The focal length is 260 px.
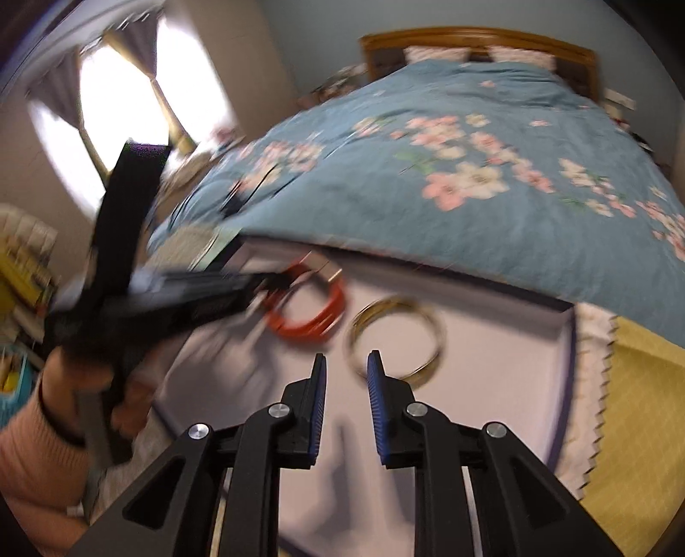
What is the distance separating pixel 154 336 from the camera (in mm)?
98

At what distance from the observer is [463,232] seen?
316mm

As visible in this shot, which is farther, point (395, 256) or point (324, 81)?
point (324, 81)

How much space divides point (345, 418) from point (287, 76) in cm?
300.9

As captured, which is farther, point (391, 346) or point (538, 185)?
point (538, 185)

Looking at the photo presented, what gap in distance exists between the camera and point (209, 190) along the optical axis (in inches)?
28.70

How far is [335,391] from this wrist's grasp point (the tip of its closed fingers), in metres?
0.039

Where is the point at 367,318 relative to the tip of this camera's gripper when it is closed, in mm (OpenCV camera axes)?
(16, -21, 56)

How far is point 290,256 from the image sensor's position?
0.790ft

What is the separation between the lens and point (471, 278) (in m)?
0.156

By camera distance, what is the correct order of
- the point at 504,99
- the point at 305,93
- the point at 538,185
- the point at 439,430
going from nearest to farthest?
the point at 439,430
the point at 538,185
the point at 504,99
the point at 305,93

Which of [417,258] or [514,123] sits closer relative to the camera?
[417,258]

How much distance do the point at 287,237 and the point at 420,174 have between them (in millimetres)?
265

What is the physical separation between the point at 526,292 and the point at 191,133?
8.802 ft

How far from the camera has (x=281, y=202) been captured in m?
0.456

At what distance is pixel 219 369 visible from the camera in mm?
193

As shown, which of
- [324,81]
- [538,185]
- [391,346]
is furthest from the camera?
[324,81]

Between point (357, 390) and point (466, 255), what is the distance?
24.2 cm

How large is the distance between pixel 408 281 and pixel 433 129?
0.497 m

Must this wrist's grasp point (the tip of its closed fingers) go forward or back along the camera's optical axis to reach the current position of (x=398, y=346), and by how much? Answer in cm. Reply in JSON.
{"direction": "forward", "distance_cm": 3.8}

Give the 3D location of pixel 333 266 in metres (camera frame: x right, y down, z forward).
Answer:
(-0.008, -0.022, 0.192)

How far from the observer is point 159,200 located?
156.0 cm

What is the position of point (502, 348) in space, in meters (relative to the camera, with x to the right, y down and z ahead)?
(0.102, 0.033, 0.144)

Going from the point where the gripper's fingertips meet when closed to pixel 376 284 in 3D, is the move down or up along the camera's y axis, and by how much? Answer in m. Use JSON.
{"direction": "up", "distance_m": 0.046}

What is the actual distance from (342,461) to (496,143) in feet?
2.175

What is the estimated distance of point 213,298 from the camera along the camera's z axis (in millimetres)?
110

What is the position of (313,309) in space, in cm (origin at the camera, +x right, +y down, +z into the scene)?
(-2.4, 1.0, 20.5)
